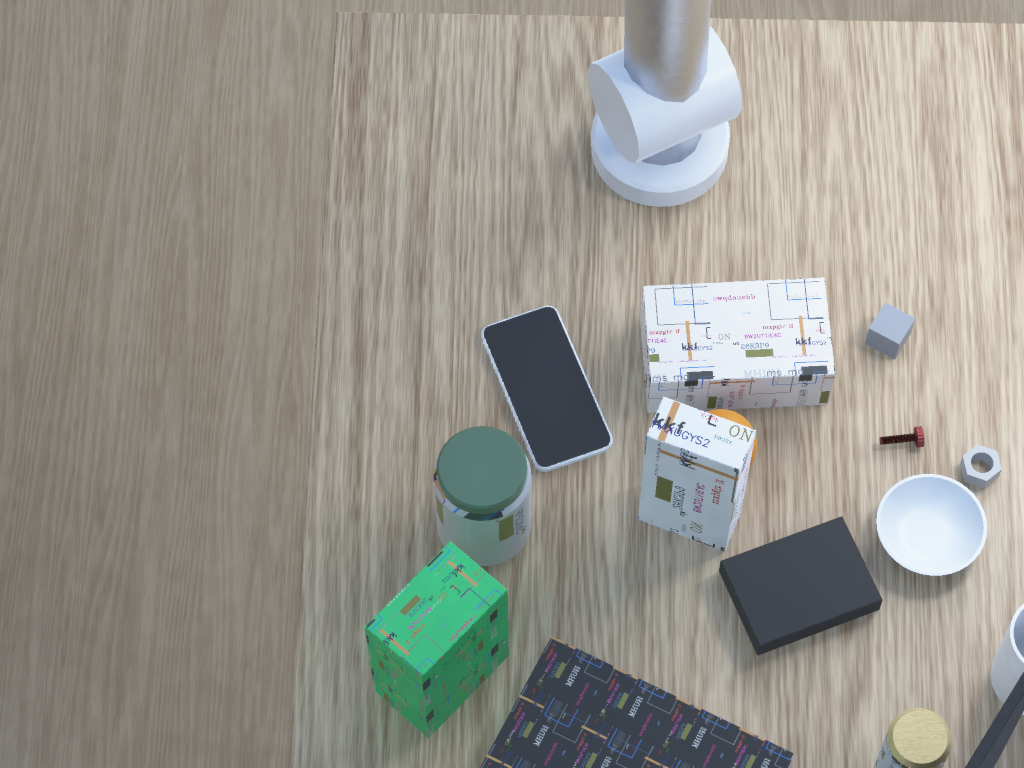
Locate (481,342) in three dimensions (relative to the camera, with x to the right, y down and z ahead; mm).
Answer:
(-29, -39, 2469)

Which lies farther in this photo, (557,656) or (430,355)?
(430,355)

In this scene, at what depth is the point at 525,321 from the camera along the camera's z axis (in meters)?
2.47

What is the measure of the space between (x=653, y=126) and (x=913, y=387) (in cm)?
34.3

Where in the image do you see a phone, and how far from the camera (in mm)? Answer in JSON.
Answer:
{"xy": [546, 388], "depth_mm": 2438}

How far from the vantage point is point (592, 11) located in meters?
3.47

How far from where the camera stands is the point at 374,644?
2.19m

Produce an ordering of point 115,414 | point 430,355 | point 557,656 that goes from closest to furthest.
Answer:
point 557,656
point 430,355
point 115,414

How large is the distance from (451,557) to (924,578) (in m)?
0.45

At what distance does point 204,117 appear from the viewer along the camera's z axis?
3.40 metres

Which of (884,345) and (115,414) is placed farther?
(115,414)

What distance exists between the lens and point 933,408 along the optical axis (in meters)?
2.44

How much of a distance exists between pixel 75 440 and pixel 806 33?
3.583 ft

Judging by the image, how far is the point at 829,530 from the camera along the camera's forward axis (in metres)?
2.35

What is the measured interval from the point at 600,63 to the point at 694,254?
211mm

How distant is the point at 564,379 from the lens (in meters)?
2.44

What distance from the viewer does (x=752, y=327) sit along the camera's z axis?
7.878 ft

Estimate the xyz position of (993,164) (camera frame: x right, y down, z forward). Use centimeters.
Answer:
(46.7, -21.3, 255.1)

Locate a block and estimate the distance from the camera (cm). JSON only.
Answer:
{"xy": [890, 330], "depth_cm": 243.6}
